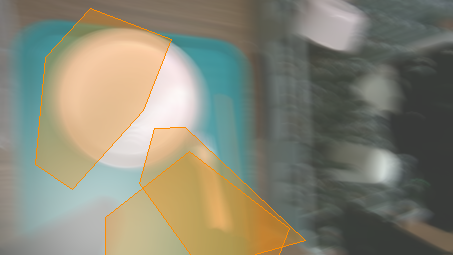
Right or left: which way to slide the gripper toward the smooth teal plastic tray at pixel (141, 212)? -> Left
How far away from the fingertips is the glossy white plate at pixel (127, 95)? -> 274 millimetres
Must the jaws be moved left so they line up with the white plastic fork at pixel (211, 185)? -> Yes
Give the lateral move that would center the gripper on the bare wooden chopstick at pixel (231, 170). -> Right 8 millimetres
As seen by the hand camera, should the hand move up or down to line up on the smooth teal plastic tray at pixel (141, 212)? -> Down
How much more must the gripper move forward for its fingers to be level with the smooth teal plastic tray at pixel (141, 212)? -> 170 millimetres
